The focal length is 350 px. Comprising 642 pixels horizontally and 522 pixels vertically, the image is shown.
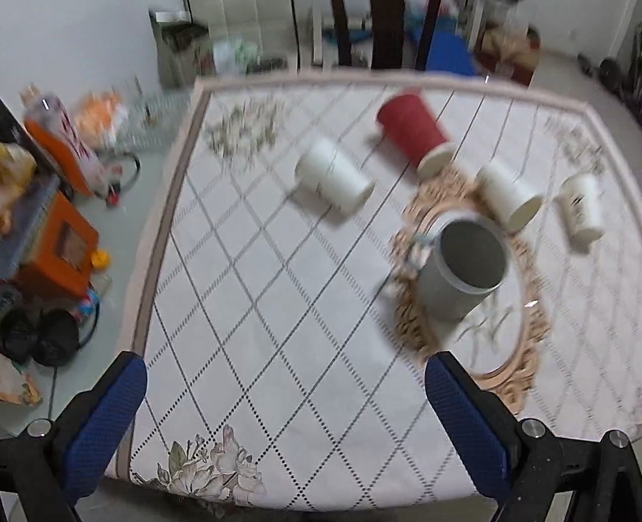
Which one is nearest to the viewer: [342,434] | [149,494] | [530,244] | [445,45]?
[342,434]

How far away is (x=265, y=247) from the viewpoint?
45.0 cm

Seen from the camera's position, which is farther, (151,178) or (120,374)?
(151,178)

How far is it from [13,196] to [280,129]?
17.16 inches

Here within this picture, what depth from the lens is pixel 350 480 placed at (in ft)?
1.046

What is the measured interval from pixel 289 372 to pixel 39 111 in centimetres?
49.5

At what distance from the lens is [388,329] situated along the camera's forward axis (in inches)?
15.64

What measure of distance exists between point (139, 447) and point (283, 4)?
1.387 meters

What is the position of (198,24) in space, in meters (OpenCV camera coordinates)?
(-0.361, -0.734, 0.857)

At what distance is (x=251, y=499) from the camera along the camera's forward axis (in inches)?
12.13

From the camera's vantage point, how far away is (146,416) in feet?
1.138

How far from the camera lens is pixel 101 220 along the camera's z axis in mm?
482

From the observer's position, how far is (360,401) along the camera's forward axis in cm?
36.0

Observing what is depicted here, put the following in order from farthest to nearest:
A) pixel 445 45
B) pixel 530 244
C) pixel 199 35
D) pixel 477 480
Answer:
pixel 445 45 → pixel 199 35 → pixel 530 244 → pixel 477 480

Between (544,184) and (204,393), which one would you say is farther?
(544,184)

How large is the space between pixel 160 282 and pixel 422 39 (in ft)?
4.092

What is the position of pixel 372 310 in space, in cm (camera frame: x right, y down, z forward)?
(6.1, 5.8, 40.9)

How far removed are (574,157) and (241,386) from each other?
2.285 ft

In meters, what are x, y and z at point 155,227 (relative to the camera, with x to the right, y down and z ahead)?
(-0.240, -0.048, 0.467)

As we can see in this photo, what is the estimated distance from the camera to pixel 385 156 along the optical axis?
1.699 feet

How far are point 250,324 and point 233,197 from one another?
192 mm

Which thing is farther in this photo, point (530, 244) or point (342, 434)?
point (530, 244)

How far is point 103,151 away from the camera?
0.539 metres
